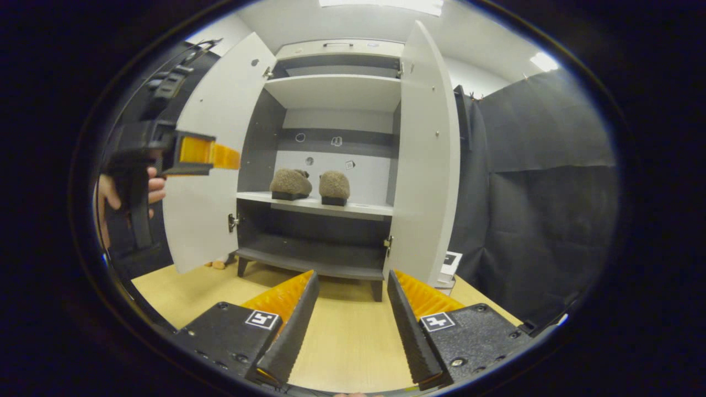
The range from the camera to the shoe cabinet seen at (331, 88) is 50 cm.
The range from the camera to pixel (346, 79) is 44 cm.
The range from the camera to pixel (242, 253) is 42 cm.
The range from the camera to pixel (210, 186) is 33 cm.
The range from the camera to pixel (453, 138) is 18 cm.
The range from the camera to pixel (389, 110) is 64 cm.
